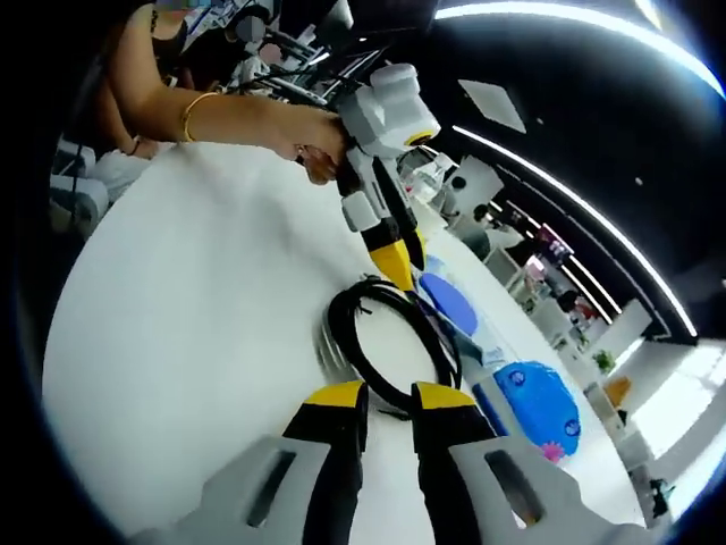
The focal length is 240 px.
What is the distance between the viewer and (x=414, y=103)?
0.516ft

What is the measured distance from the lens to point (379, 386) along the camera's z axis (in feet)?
0.448

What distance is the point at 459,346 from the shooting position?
245mm

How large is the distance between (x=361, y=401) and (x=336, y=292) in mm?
125

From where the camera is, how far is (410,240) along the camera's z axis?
0.258m

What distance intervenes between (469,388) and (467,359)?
0.107ft

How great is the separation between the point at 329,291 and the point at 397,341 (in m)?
0.076

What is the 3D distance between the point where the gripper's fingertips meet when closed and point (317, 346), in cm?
6.1

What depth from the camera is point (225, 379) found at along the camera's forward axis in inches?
3.52

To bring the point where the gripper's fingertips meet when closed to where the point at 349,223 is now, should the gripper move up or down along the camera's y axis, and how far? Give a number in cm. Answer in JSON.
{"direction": "up", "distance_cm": 9.8}

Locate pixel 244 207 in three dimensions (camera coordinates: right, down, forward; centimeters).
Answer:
(-13.3, -6.5, 19.1)

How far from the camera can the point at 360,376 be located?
0.503 ft

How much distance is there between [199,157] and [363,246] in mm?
240

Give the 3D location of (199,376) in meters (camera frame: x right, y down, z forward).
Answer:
(-0.088, 0.047, 0.080)

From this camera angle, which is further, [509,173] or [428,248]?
[509,173]

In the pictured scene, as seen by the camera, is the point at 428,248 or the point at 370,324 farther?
the point at 428,248

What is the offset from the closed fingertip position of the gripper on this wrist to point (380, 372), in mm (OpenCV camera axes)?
(-16, 16, 41)

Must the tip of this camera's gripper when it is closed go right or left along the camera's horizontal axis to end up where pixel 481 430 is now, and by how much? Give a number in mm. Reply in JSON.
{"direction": "right", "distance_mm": 21}

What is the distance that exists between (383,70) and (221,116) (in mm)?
154

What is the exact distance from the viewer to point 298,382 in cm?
12.0

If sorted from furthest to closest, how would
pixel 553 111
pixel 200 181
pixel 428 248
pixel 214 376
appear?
1. pixel 553 111
2. pixel 428 248
3. pixel 200 181
4. pixel 214 376

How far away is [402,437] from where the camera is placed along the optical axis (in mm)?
134

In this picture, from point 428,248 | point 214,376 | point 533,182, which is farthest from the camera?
point 533,182

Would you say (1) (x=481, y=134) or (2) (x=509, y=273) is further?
(1) (x=481, y=134)

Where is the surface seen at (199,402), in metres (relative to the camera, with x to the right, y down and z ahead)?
(-0.083, 0.056, 0.071)

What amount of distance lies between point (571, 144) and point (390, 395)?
395.1cm

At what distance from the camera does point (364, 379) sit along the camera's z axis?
0.454 feet
